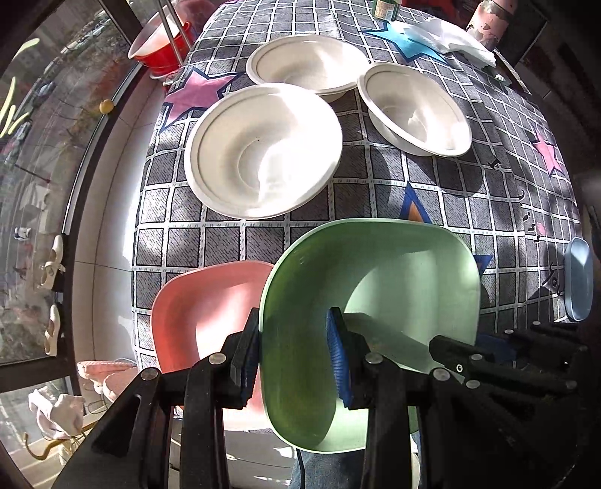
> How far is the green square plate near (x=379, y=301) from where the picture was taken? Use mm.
133 mm.
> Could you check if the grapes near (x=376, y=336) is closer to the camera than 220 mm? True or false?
Grapes not found.
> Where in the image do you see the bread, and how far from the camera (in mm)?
Can't see any bread.
